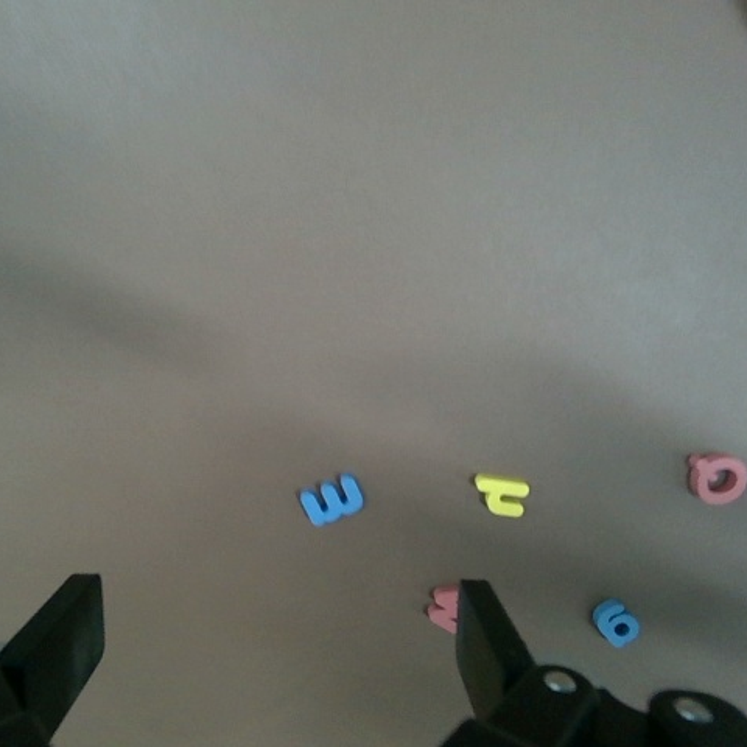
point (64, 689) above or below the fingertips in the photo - Below.
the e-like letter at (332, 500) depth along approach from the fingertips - 8.7 inches.
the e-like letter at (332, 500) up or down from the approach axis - Down.
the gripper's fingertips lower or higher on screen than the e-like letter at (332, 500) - Lower.
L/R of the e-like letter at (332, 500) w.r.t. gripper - Right.
